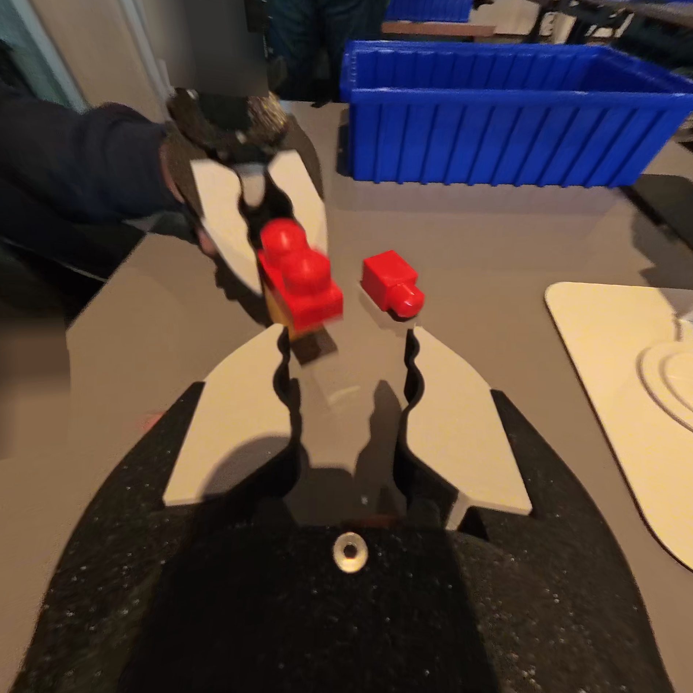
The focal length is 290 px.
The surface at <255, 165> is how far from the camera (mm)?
217

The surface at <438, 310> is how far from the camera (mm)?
261

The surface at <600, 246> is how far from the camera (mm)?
321

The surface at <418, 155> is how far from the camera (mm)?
374

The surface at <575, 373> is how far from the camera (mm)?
224

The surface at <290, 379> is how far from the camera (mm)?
217

